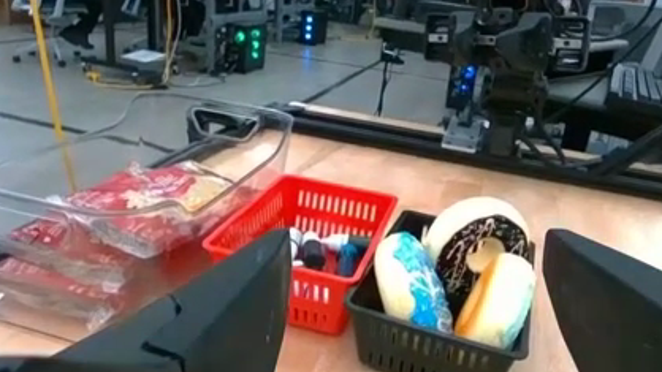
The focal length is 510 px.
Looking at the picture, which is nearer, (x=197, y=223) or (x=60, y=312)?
(x=60, y=312)

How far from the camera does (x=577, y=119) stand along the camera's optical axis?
92.0cm

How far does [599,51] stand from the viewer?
1.143m

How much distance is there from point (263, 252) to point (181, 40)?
5.152m

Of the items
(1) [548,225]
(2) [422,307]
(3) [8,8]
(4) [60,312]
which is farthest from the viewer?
(3) [8,8]

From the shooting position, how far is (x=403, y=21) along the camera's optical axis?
1194 millimetres

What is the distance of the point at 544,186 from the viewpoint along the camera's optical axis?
2.225ft

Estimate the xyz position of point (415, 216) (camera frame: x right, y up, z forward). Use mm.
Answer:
(74, -26, 443)

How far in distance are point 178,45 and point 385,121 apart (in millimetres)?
4412

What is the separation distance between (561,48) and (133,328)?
55.3cm

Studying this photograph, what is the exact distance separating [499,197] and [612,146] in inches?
16.31

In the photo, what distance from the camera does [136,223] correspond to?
15.33 inches

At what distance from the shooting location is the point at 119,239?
374 millimetres

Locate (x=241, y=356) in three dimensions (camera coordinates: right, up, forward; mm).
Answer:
(-13, -25, 78)

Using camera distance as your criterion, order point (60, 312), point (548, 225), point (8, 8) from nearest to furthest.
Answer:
point (60, 312) < point (548, 225) < point (8, 8)

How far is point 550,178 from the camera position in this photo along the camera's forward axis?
0.696 metres

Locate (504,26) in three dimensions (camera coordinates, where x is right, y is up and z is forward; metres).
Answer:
(0.191, 0.176, 0.542)

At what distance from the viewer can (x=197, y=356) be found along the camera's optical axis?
0.210 ft

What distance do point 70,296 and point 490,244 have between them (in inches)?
11.50

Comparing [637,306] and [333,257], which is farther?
[333,257]

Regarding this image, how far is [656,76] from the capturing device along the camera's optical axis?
0.999 m

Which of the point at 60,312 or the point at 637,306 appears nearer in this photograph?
the point at 637,306

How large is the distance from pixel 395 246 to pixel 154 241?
171 millimetres
